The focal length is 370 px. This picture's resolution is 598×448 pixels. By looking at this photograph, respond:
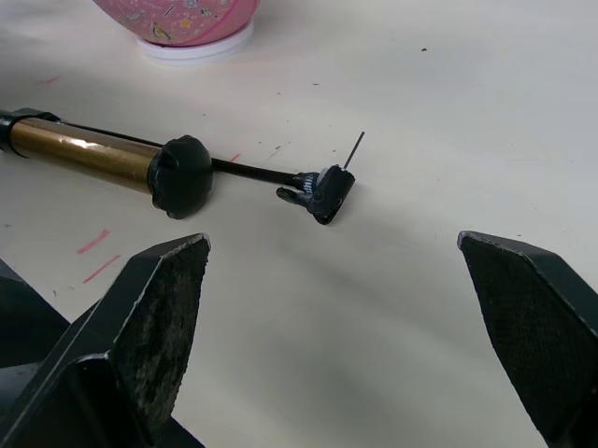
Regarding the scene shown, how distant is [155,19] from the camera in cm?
29.3

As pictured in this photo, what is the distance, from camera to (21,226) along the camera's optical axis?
22.6 centimetres

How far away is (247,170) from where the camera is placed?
0.234m

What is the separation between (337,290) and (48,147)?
209 millimetres

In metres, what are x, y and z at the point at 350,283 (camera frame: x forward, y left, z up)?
(0.178, -0.025, -0.030)

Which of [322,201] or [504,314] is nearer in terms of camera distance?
[504,314]

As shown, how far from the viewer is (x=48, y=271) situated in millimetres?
202

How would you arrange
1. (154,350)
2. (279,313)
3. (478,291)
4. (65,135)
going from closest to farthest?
(154,350)
(478,291)
(279,313)
(65,135)

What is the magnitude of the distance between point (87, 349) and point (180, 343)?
2.4cm

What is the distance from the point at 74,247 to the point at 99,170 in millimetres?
49

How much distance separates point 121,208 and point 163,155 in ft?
0.186

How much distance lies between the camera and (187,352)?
0.270 feet

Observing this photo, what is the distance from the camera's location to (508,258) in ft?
0.258

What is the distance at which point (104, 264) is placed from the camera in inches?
8.00

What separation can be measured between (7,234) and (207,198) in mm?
126

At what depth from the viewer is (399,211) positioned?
209mm

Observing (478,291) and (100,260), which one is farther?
(100,260)

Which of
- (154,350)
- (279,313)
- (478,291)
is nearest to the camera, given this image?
(154,350)

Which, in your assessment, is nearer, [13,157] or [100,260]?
[100,260]

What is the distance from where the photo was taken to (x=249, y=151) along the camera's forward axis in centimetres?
25.4

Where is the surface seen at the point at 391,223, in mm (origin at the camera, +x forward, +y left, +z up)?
(203, -52, -1)

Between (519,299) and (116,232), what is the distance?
21.1cm

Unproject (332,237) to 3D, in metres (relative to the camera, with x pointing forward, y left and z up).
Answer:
(0.201, -0.018, -0.008)
